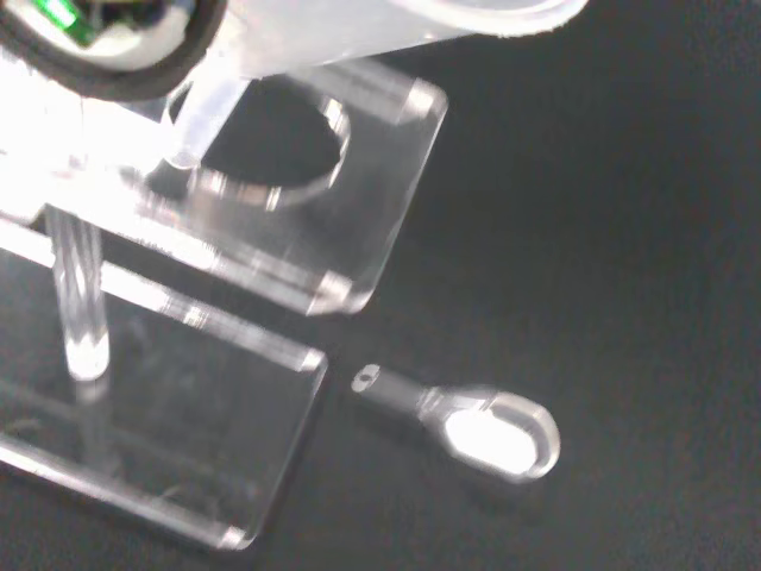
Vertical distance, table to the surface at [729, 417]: 0.000 metres.
